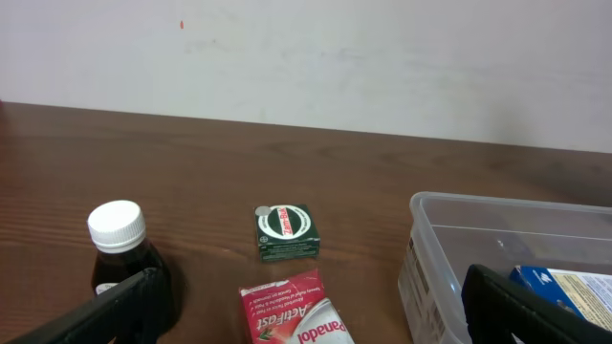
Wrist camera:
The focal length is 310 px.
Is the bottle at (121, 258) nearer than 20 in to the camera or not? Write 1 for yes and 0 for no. 1
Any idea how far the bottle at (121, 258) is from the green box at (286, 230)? 6.2 in
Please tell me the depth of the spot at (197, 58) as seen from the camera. 21.5 in
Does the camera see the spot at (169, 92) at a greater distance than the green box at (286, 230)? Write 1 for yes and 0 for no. 1
